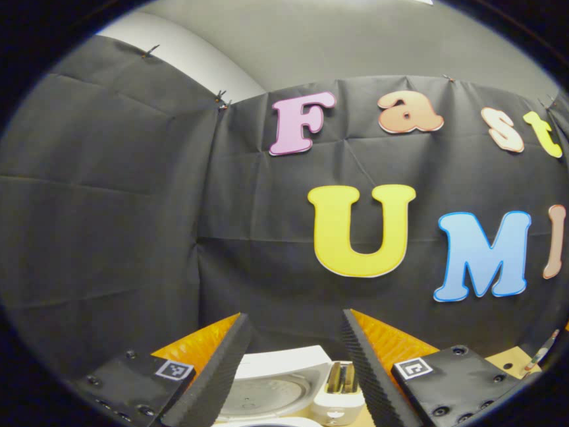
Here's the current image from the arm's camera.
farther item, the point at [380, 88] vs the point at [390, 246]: point at [380, 88]
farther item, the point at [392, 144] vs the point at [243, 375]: point at [392, 144]
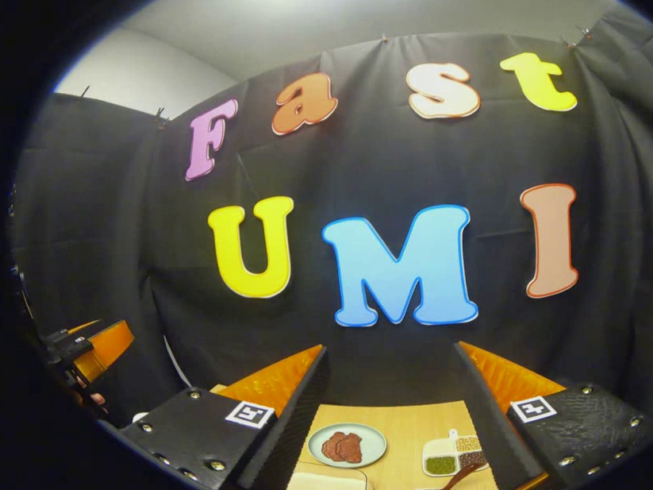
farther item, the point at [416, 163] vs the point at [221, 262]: point at [221, 262]
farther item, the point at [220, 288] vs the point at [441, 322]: point at [220, 288]
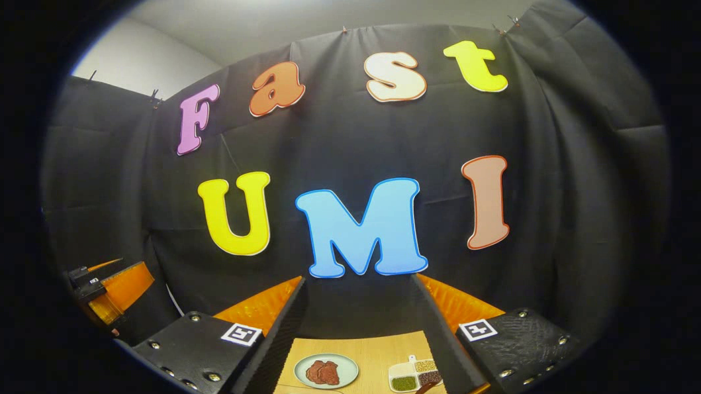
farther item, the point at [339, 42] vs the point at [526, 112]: point at [339, 42]
